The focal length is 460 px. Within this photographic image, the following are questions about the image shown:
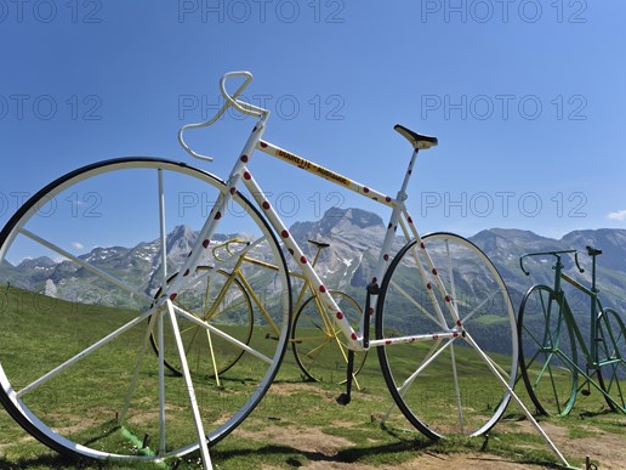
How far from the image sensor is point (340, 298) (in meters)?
10.8

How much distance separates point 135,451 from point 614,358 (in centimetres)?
1039

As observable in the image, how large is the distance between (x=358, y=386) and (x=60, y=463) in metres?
7.49

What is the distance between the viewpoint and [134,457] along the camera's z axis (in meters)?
3.64

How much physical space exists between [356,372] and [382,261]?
22.0 ft

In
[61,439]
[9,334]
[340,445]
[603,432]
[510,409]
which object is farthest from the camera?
[9,334]

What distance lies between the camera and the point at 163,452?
367cm

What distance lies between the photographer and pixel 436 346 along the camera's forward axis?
5886mm

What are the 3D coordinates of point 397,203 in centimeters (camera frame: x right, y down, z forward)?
(105, -39, 578)

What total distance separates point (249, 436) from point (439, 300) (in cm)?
327

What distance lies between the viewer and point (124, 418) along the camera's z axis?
4.97 meters

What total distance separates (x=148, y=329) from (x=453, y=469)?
3324mm

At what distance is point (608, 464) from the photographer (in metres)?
5.66

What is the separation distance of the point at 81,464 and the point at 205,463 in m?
1.08

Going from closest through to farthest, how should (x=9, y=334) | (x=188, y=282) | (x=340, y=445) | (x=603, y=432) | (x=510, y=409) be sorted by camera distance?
(x=188, y=282), (x=340, y=445), (x=603, y=432), (x=510, y=409), (x=9, y=334)

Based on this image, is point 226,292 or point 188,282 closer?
point 188,282

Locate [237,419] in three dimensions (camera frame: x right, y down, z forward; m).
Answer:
(-0.68, 1.65, 4.09)

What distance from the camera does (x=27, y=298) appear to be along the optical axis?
1177 inches

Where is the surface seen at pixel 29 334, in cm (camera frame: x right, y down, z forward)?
(-795, 280, 1265)

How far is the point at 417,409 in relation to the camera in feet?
27.2

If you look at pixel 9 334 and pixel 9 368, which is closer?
pixel 9 368

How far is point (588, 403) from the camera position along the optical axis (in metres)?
11.3

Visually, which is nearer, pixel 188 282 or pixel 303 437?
pixel 188 282
